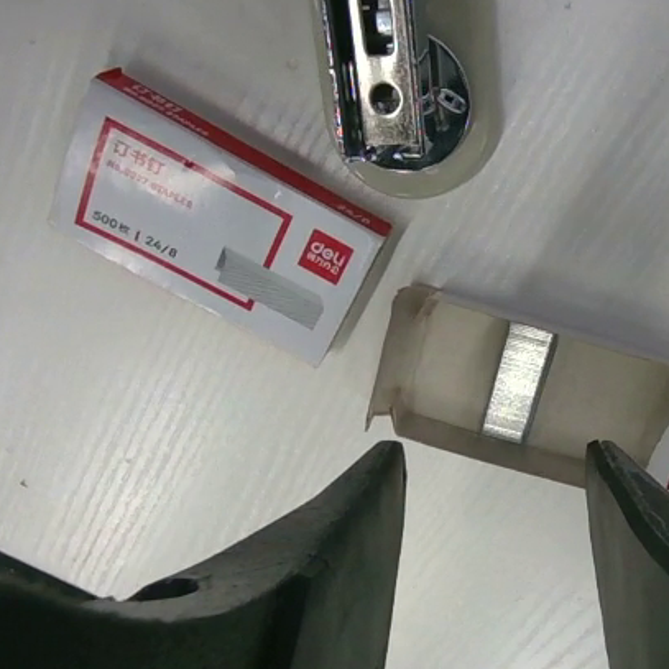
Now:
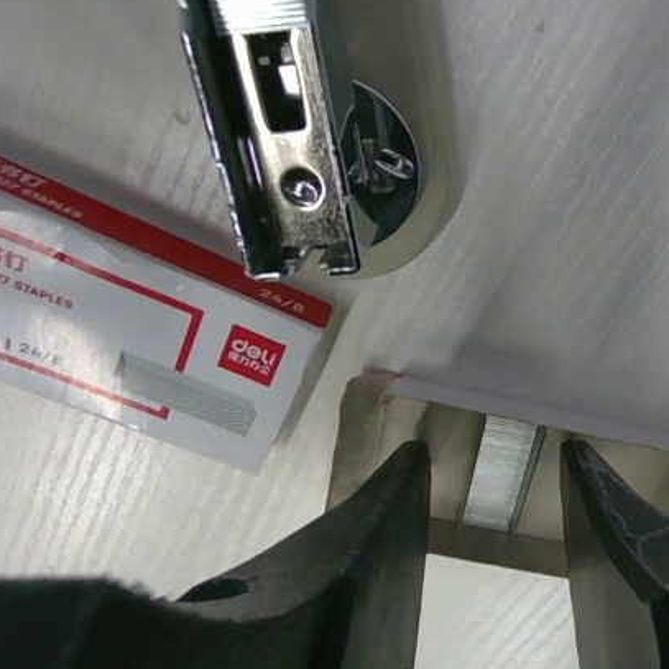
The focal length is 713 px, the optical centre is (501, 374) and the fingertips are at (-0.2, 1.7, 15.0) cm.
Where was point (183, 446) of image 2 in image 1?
[260, 337]
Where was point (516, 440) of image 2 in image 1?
[531, 354]
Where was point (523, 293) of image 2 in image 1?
[545, 223]
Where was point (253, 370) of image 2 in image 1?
[325, 270]
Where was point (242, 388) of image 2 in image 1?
[315, 285]
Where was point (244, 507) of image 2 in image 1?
[301, 403]
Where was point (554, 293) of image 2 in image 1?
[570, 224]
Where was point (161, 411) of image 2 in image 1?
[248, 303]
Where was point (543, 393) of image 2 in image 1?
[558, 310]
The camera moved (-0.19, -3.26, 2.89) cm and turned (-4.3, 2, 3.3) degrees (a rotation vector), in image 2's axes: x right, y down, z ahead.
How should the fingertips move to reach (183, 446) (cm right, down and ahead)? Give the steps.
In image 1: (260, 337)
Lens distortion: small
Corrected for the turn = (260, 337) rotated by (4.3, -2, -3.3) degrees = (227, 297)
Disparity in y = 297 − 446 = -149 px
Pixels from centre = 297 − 374 = -77 px
Depth = (focal length × move down − pixels from centre × move ahead) ÷ disparity = (713 × (-3.26) − (-77) × 2.89) ÷ (-149) = (-2324.38 − (-222.53)) ÷ (-149) = -2101.85 ÷ (-149) = 14.1 cm
Right of the camera = (x − centre x) × depth ÷ focal length = (183 − 501) × 14.1 ÷ 713 = -6.3 cm
Down from the camera = (y − centre y) × depth ÷ focal length = (446 − 374) × 14.1 ÷ 713 = 1.4 cm
Offset = (right, down, depth) − fingertips = (-6.3, 1.4, 14.1) − (-0.2, 1.7, 15.0) = (-6.1, -0.3, -0.9) cm
Would closing now pinch that exact spot? no
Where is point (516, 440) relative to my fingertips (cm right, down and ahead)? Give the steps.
In image 1: (531, 354)
Lens distortion: small
Corrected for the turn = (531, 354) rotated by (4.3, -2, -3.3) degrees = (503, 299)
Disparity in y = 299 − 440 = -141 px
Pixels from centre = 299 − 374 = -75 px
Depth = (focal length × move down − pixels from centre × move ahead) ÷ disparity = (713 × (-3.26) − (-75) × 2.89) ÷ (-141) = (-2324.38 − (-216.75)) ÷ (-141) = -2107.63 ÷ (-141) = 14.9 cm
Right of the camera = (x − centre x) × depth ÷ focal length = (516 − 501) × 14.9 ÷ 713 = 0.3 cm
Down from the camera = (y − centre y) × depth ÷ focal length = (440 − 374) × 14.9 ÷ 713 = 1.4 cm
Offset = (right, down, depth) − fingertips = (0.3, 1.4, 14.9) − (-0.2, 1.7, 15.0) = (0.5, -0.3, -0.1) cm
Would closing now pinch that exact spot? yes
